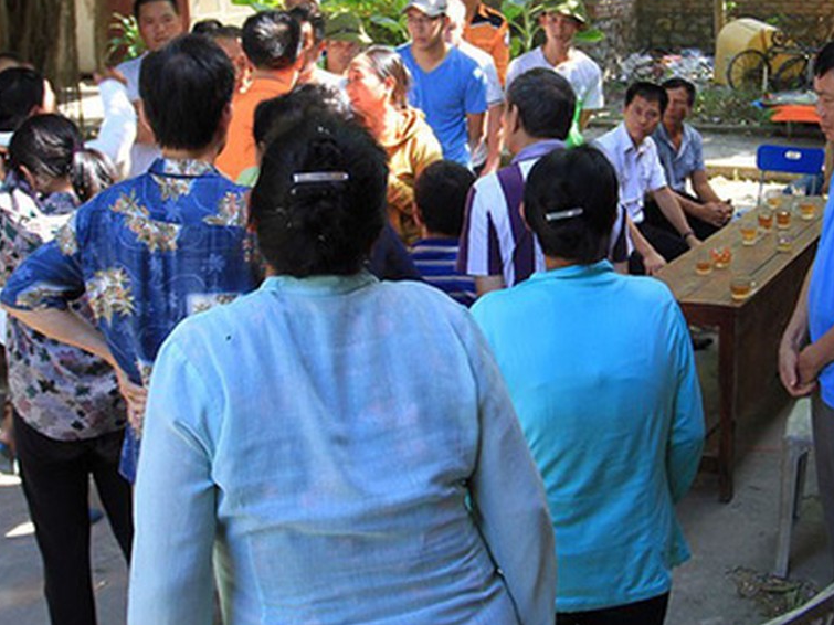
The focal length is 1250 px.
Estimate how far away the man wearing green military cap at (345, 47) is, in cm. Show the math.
Endpoints: (343, 12), (343, 74)
True size ≈ 33.0 cm
Size in pixels = 74 − 12 = 62 px
Distance = focal length × true size ÷ size in pixels = 1250 × 33.0 ÷ 62 = 665.3 cm
